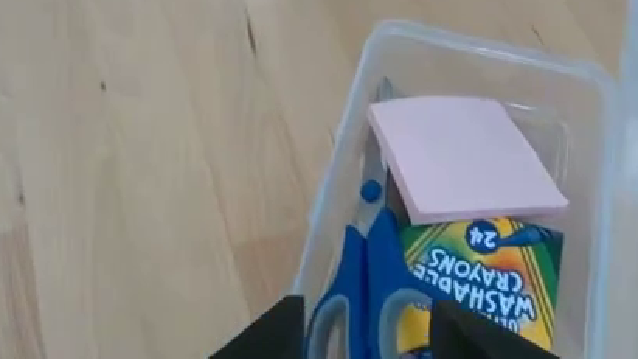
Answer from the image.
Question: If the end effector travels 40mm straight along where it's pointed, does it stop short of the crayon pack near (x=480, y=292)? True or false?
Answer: True

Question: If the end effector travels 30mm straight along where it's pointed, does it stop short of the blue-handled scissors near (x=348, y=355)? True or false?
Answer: True

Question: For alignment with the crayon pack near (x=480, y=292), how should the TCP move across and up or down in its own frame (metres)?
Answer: Right: 0.056m and down: 0.036m

